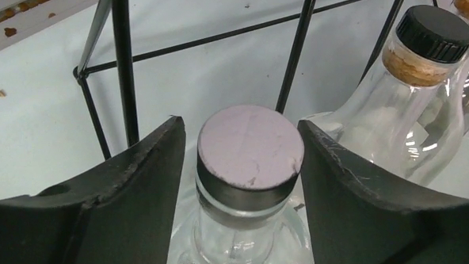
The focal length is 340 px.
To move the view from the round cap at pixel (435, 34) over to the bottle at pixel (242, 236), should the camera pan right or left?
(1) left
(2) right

1

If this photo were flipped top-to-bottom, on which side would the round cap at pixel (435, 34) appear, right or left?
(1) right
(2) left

1

